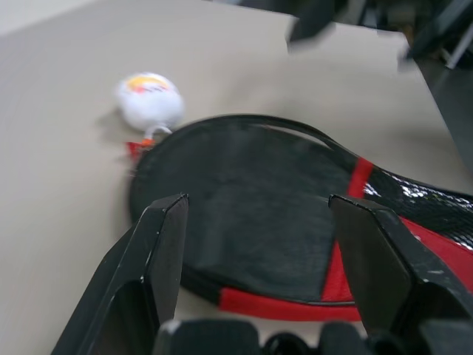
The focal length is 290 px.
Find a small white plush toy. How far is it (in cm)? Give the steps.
Pixel: (150, 100)
Endpoints: (125, 118), (177, 88)
Size in the image = sqrt((177 - 125)^2 + (118 - 88)^2) = 60 px
True size: about 6.2 cm
Distance = focal length * true size / size in the image = 290 * 6.2 / 60 = 30.0 cm
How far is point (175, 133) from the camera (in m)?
0.257
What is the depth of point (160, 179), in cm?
22.3
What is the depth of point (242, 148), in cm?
25.9
